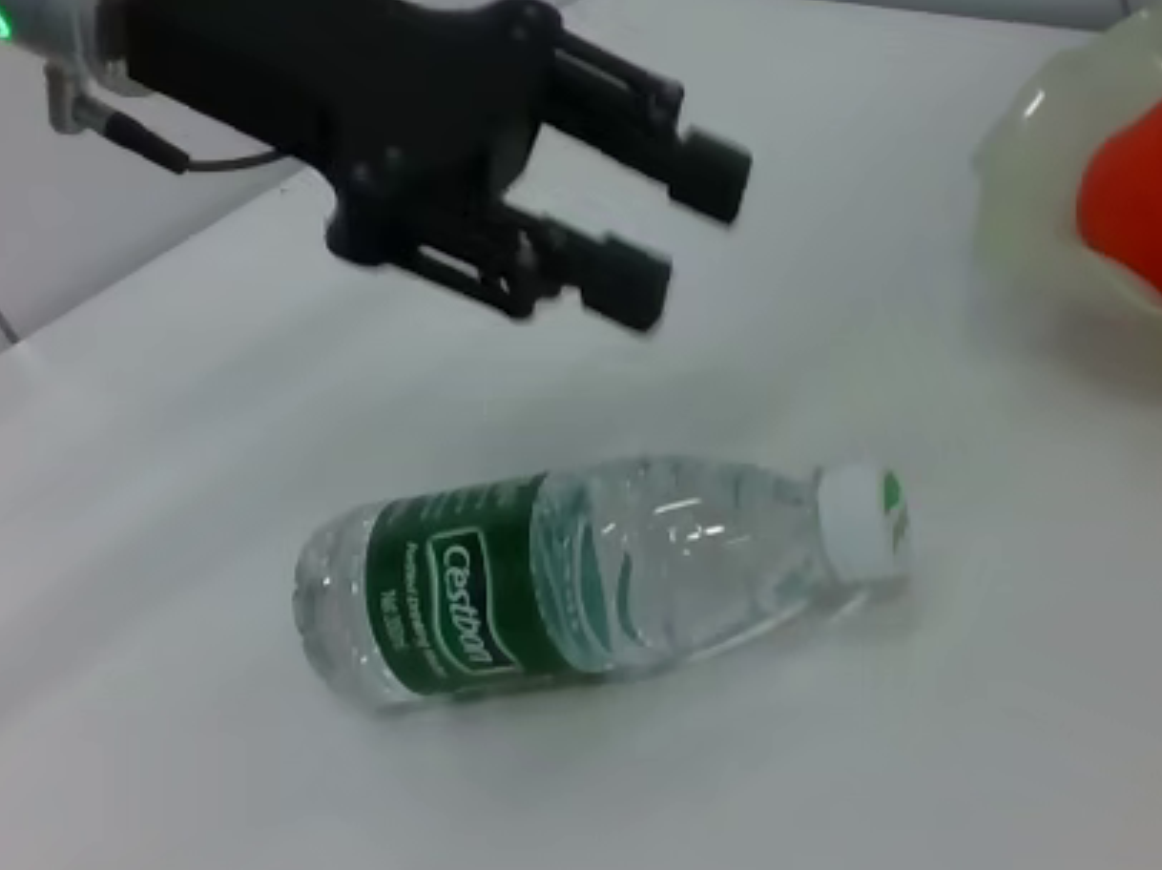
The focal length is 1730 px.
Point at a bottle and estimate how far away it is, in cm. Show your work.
Position in the image: (625, 568)
Edges: (300, 626), (905, 515)
Size in pixels = √((905 - 300)² + (626 - 515)²) = 615 px
Actual size ≈ 17.7 cm
Depth = focal length × actual size / size in pixels = 1730 × 17.7 / 615 = 49.8 cm
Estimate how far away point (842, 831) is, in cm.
42.1
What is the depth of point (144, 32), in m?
0.433
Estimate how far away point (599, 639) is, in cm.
47.3
